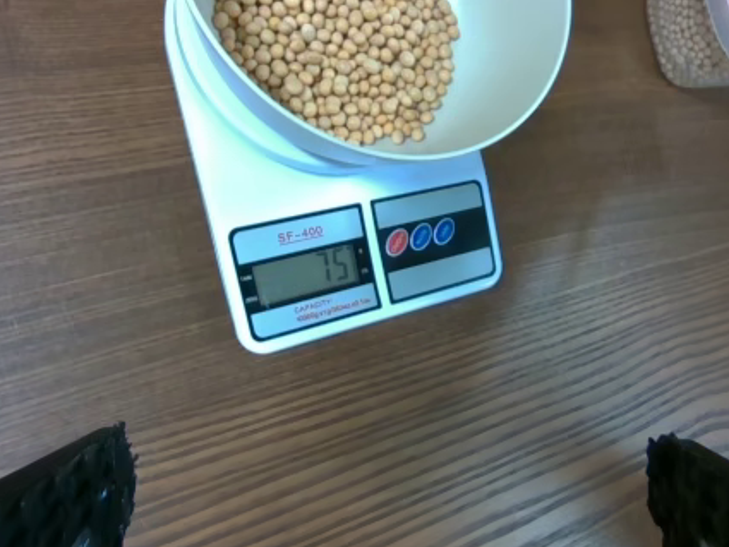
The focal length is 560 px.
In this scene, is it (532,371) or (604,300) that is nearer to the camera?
(532,371)

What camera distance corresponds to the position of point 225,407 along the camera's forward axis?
0.918ft

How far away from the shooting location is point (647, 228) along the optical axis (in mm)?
374

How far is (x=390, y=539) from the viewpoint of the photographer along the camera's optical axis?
30.0 centimetres

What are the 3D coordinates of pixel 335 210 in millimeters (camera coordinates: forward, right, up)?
(282, -14, 32)

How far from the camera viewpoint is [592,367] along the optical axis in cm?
35.0

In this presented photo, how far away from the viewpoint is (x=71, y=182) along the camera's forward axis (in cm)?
26.7

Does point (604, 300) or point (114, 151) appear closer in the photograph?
point (114, 151)

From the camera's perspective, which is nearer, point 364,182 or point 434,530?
point 364,182

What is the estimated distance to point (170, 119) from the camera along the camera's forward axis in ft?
0.927

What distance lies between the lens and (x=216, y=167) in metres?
0.265

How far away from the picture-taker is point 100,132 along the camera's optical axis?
10.73 inches

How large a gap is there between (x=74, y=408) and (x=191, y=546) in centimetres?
8.4

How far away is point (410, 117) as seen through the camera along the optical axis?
267 millimetres

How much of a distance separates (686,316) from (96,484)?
39.7 cm

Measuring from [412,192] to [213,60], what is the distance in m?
0.129

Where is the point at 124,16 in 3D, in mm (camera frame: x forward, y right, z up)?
(280, -118, 127)

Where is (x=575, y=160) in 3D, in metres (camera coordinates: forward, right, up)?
(0.359, 0.140, 0.075)

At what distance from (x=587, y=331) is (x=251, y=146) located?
0.773 feet

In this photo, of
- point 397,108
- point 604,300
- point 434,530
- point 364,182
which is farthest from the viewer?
point 604,300

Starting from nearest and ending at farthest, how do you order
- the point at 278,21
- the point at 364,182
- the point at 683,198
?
the point at 278,21 → the point at 364,182 → the point at 683,198

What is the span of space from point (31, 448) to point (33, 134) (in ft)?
0.461

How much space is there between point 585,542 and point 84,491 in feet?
1.110
